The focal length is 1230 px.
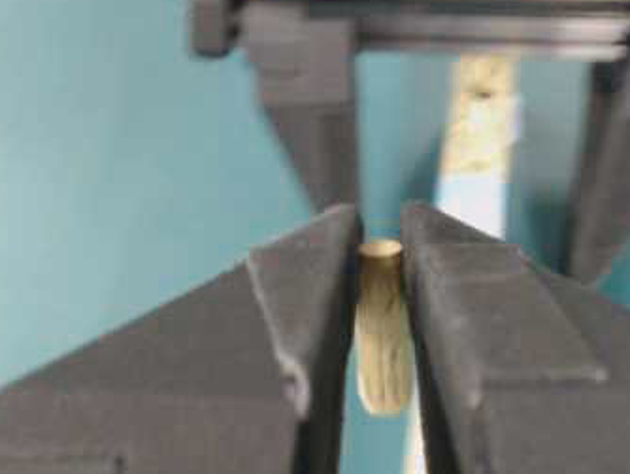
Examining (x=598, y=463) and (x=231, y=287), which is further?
(x=231, y=287)

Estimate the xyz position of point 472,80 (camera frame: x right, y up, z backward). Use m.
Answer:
(0.043, 0.043, -0.336)

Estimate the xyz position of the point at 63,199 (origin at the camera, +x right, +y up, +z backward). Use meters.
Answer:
(-0.077, 0.012, -0.378)

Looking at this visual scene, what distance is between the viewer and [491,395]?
0.092 meters

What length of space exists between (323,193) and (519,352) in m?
0.232

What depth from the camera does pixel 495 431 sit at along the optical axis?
0.284 feet

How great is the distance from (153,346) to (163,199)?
27.7 centimetres

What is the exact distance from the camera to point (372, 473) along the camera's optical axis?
33.0 centimetres

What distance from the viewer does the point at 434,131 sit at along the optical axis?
38.2cm

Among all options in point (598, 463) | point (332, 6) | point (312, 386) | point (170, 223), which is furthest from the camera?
point (170, 223)

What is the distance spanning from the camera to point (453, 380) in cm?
10.7

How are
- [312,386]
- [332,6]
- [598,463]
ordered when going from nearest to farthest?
[598,463] → [312,386] → [332,6]

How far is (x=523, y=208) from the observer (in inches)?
14.40

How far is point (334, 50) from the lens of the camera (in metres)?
0.310

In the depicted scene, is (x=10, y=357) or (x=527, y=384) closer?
(x=527, y=384)

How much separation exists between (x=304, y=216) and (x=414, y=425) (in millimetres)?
74

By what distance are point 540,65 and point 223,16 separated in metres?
0.130

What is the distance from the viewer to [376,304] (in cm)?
15.3

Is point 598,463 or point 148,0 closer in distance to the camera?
point 598,463

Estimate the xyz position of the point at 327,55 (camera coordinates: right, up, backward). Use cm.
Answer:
(0.3, 4.6, -31.1)

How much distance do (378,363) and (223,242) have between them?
0.695 feet

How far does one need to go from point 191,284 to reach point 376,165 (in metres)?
0.068

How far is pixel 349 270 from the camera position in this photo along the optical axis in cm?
14.1
